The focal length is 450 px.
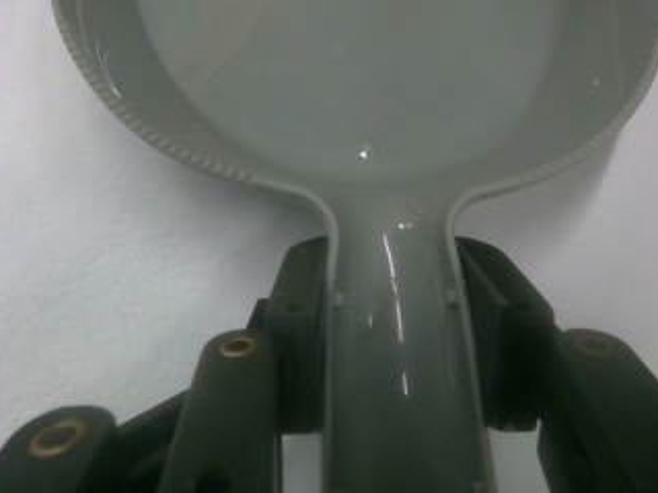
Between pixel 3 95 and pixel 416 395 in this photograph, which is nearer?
pixel 416 395

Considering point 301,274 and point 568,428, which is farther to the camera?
point 301,274

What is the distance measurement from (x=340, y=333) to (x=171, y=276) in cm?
8.1

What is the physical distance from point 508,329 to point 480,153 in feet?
0.25

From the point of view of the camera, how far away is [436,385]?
0.240 ft

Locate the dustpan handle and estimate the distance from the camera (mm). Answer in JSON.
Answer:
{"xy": [395, 339], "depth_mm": 78}

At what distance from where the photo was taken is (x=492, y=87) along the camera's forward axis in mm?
143

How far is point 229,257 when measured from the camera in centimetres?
14.5

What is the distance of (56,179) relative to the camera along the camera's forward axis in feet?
0.50

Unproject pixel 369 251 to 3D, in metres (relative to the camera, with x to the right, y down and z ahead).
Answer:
(0.008, 0.001, 0.090)

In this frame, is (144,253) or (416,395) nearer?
(416,395)

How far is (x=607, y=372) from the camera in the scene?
0.196 ft

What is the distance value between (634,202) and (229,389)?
0.544 feet

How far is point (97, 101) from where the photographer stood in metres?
0.16

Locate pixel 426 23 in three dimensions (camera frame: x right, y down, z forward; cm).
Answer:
(3.5, -8.1, 15.9)

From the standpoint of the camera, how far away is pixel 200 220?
15.0 centimetres

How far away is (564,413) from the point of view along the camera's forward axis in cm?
6.0
